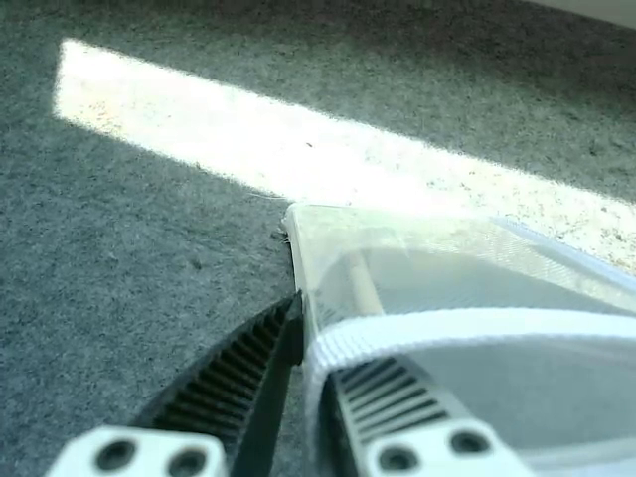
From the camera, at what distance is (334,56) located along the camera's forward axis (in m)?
0.357

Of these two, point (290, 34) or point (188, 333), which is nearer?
point (188, 333)

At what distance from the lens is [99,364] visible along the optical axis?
0.841 ft

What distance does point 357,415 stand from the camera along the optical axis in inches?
3.33

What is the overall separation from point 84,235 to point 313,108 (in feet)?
0.590

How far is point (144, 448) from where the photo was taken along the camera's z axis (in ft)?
0.230

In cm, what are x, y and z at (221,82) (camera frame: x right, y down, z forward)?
(-7.4, -11.8, 34.2)

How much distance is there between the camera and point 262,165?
314 millimetres

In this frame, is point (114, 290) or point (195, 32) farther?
point (195, 32)

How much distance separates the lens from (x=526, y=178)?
316 millimetres

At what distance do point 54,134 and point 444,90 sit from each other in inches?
11.34

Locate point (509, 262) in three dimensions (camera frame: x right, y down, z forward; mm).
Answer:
(118, 15, 277)

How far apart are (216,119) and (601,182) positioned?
27.8 centimetres

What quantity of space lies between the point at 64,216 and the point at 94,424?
13.3 cm

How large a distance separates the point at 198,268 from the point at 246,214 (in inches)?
1.88

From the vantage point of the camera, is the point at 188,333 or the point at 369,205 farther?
the point at 369,205

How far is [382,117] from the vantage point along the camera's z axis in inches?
13.14

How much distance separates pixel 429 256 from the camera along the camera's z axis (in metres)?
0.277

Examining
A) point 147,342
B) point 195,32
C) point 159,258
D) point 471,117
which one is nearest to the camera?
point 147,342

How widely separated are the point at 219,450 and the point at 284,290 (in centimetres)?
20.6

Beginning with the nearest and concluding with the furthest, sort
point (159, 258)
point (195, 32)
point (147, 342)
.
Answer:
point (147, 342) → point (159, 258) → point (195, 32)

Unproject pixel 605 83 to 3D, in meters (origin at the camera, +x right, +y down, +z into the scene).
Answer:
(0.227, -0.122, 0.355)

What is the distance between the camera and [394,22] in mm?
374
